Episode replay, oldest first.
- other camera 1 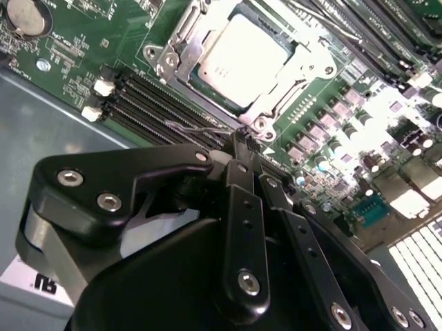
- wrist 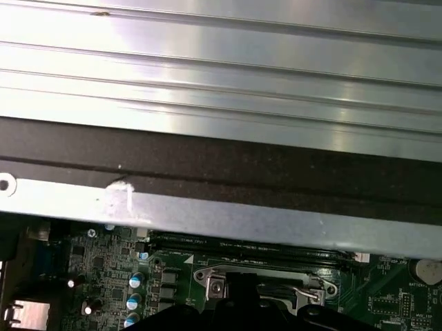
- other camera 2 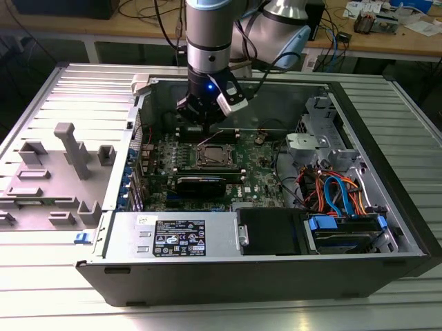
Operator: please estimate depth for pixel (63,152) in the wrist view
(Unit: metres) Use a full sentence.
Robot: The camera is separated from pixel (63,152) in the wrist view by 0.052 m.
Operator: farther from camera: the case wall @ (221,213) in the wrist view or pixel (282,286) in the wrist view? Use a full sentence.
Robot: Of the case wall @ (221,213) in the wrist view and pixel (282,286) in the wrist view, the one sitting further away is pixel (282,286) in the wrist view.
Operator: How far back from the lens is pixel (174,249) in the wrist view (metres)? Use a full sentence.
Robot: Looking through the camera, pixel (174,249) in the wrist view is about 0.197 m away.
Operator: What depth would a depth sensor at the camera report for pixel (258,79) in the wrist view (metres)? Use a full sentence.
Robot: The depth of pixel (258,79) in the wrist view is 0.229 m.
